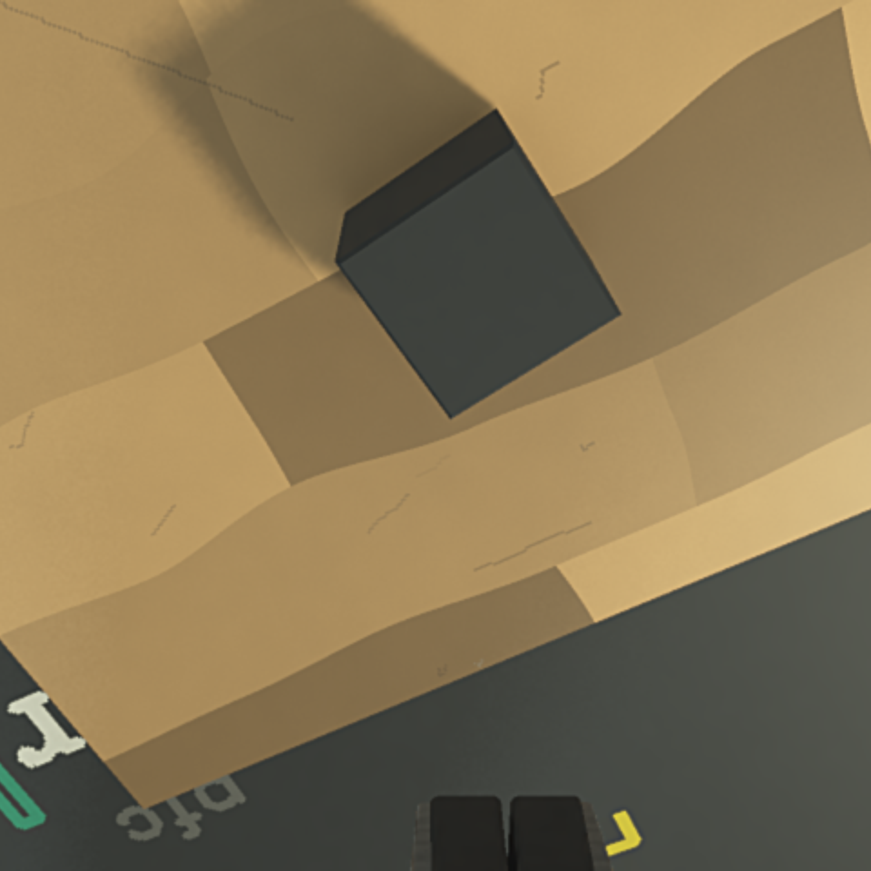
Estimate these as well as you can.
Q1. Along the gripper's pointing direction, how far is the fingertip plane from the block?
A1. 9.3 centimetres

Q2. Tell me how to nudge the arm so it's aiming right at the spot at pixel (623, 222).
A2. right 3.4 centimetres; up 3.9 centimetres

Q3. For alignment with the block, how much vertical motion in the tool frame does the gripper need?
A3. up 4.0 centimetres

